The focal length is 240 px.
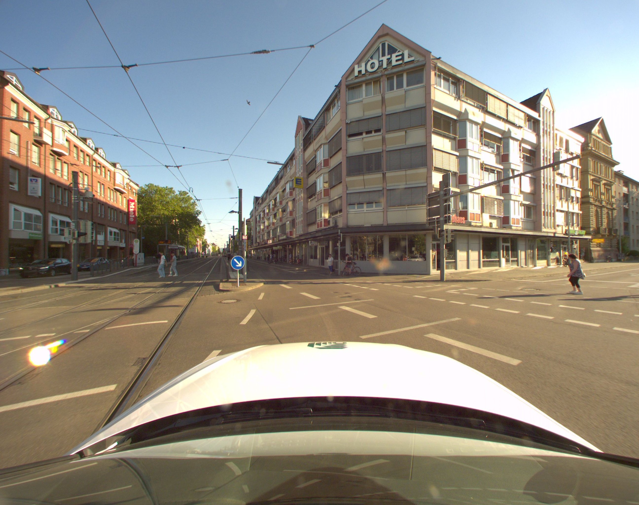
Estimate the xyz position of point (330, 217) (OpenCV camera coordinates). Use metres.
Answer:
(0.62, -3.29, 23.69)

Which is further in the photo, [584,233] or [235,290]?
[584,233]

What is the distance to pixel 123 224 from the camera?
46.6 m

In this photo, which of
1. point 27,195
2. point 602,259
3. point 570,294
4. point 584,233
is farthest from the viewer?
point 602,259

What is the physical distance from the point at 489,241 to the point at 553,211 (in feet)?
22.8

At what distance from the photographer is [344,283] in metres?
12.8

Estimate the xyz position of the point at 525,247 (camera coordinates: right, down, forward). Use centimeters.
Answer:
(2123, -38, 2517)

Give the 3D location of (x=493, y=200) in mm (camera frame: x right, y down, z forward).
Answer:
(15621, -4566, 22013)

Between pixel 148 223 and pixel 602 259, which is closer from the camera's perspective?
pixel 602 259

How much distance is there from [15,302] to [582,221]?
180 feet

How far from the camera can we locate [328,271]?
68.3 ft

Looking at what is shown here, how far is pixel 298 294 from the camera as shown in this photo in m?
9.05

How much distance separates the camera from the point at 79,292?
32.2ft

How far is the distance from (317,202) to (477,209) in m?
14.9

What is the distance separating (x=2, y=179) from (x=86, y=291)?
2250 centimetres

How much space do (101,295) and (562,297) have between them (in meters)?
16.8

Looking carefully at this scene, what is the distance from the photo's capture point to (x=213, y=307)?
6.77 metres

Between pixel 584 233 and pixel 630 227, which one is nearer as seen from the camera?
pixel 584 233

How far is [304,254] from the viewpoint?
31024 mm

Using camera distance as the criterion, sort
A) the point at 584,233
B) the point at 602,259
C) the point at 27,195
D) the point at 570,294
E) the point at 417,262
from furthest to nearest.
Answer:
the point at 602,259
the point at 584,233
the point at 27,195
the point at 417,262
the point at 570,294

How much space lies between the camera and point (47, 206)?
86.1 feet

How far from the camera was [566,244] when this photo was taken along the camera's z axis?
29818 mm

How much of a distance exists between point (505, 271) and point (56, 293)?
2789cm
